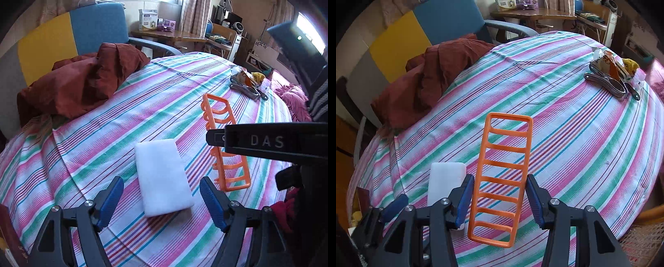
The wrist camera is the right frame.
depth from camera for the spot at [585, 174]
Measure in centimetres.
14.4 centimetres
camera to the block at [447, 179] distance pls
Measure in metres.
0.163 metres
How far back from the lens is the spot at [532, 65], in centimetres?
24.9 centimetres
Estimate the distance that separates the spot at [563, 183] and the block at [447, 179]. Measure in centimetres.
16.0 centimetres
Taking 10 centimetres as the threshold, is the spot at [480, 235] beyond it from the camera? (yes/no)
yes
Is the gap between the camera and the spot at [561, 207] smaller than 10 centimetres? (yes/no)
yes
